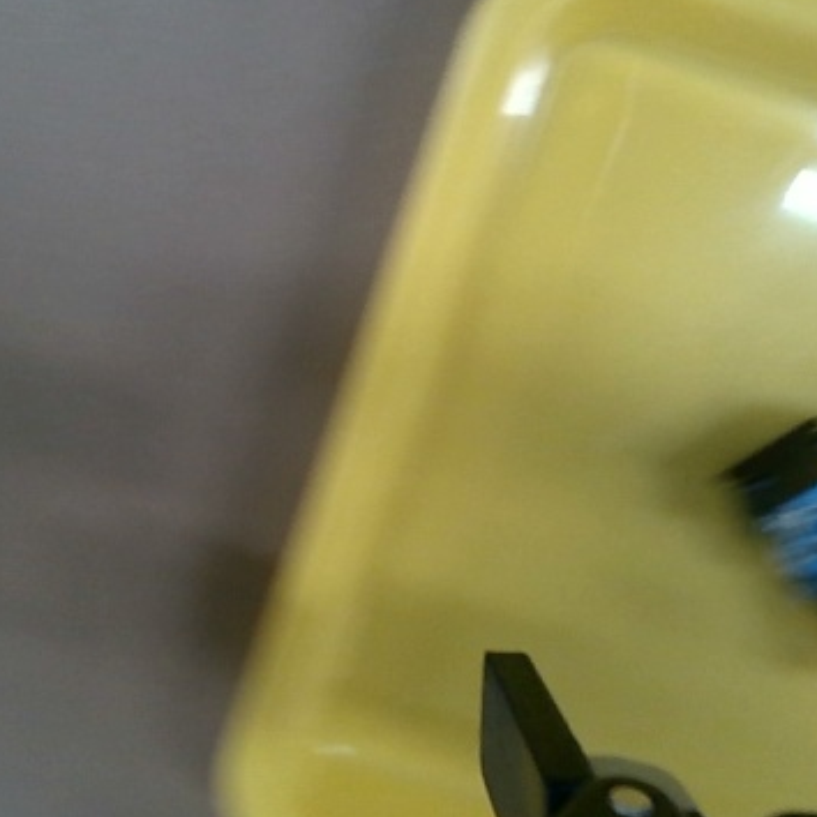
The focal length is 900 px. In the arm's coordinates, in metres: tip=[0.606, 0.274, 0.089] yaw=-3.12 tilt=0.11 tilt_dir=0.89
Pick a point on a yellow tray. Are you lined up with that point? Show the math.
Yellow tray: pixel (709, 215)
Where the gripper would land: (268, 490)
Gap right in the picture ≈ 0.116 m
Gap up in the picture ≈ 0.077 m
Picture right, in the arm's axes = (cos(yaw), sin(yaw)) = (cos(-3.12), sin(-3.12)) = (-1.000, -0.022)
Picture up, in the arm's axes = (-sin(yaw), cos(yaw)) = (0.022, -1.000)
Move = gap right × picture right + gap up × picture up = 0.116 × (-1.000, -0.022) + 0.077 × (0.022, -1.000) = (-0.114, -0.080) m
Target = tip + move = (0.606, 0.274) + (-0.114, -0.080) = (0.492, 0.194) m
Length of the move = √((-0.114)² + (-0.080)²) = 0.139 m
Lined up (within 0.02 m)? 0.139 ≥ 0.02, so no
